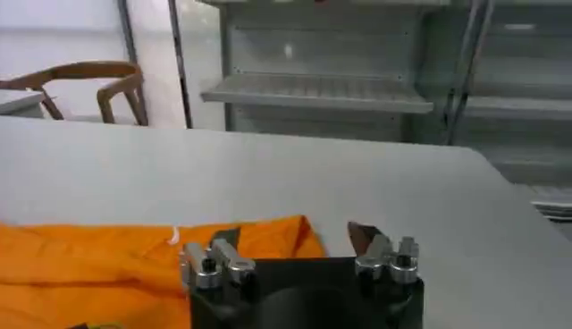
Not the pixel distance, the real one: how far is the surface at (21, 308) from the surface at (495, 269)?
44.6 cm
Given the surface at (61, 17) and the surface at (333, 169), return the one closer to the camera.
the surface at (333, 169)
In this picture, how far from the camera is the surface at (21, 308)?
25.3 cm
What's the as-the-crow-flies distance from the surface at (333, 169) to the surface at (61, 17)?
214.4 cm
